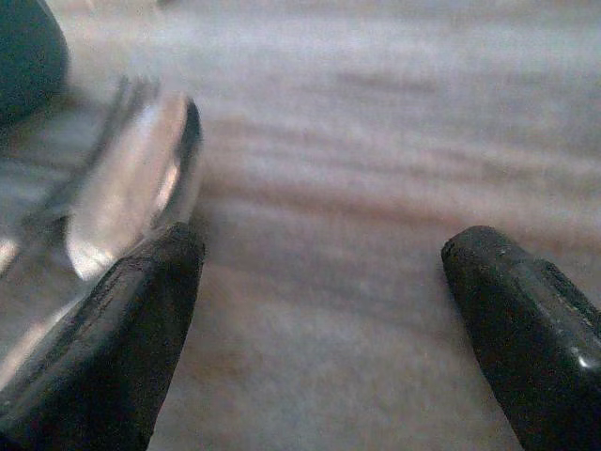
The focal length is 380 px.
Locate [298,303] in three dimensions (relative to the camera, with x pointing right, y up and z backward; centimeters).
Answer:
(-0.1, -2.2, -10.3)

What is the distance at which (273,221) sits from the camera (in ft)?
0.396

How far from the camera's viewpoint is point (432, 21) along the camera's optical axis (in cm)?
18.9

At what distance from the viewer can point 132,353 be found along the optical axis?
0.061m

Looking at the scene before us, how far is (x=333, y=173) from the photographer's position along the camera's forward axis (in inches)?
5.16

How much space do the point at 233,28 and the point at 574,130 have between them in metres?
0.170

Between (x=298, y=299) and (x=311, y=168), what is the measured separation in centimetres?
5.1

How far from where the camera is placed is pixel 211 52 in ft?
0.635

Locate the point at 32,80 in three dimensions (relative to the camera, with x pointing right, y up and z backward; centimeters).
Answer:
(-11.0, 5.8, -15.4)

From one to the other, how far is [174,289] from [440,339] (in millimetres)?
64

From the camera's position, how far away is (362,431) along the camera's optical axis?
0.082 meters

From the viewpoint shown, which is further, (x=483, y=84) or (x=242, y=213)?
(x=483, y=84)

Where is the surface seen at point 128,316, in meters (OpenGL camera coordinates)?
(-0.028, -0.015, -0.061)

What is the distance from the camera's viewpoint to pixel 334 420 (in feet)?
0.277

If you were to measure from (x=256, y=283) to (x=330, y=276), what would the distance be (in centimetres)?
2.1

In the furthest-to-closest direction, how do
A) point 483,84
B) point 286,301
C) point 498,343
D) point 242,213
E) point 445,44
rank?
point 445,44 → point 483,84 → point 242,213 → point 286,301 → point 498,343

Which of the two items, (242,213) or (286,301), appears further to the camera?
(242,213)

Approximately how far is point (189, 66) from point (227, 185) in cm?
8.9

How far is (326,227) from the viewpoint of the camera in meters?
0.117

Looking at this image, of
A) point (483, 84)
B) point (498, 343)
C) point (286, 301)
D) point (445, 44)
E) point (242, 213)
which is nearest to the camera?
point (498, 343)

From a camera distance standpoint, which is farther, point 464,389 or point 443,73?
point 443,73

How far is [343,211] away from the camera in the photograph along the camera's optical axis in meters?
0.120
